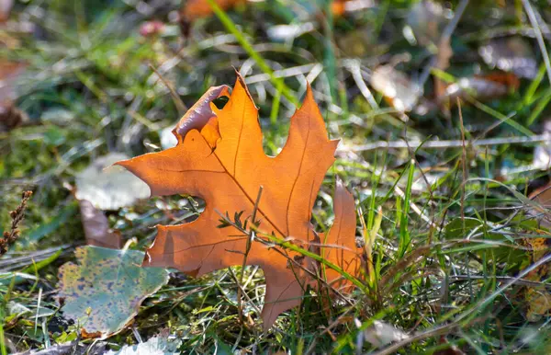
The photo places the dead leaf fragment seen at (241, 192) at a depth of 0.35 meters.
The photo places the pale dried leaf seen at (106, 289) at a depth of 0.38 meters.
The photo places the spot at (245, 179) at a depth of 0.35 meters.
The photo places the spot at (80, 303) at a depth of 0.38 meters.
The photo places the spot at (313, 124) at a depth of 0.34 meters.
The photo places the spot at (49, 213) at a depth of 0.48 meters.
The estimated distance from the pale dried leaf seen at (106, 289) to the dead leaf fragment seen at (241, 192) is 0.08 meters.
